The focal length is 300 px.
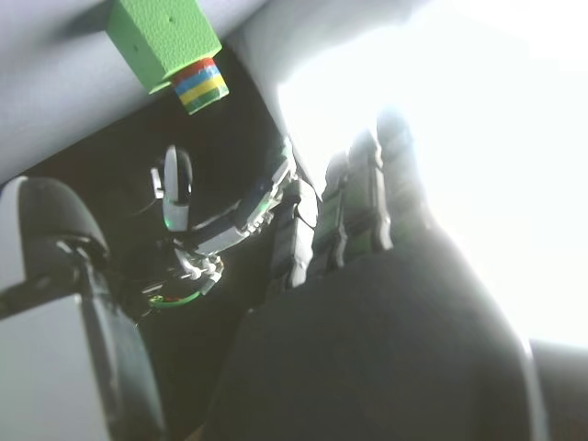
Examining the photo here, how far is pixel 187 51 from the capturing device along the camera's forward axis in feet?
0.835

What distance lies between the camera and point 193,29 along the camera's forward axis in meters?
0.257
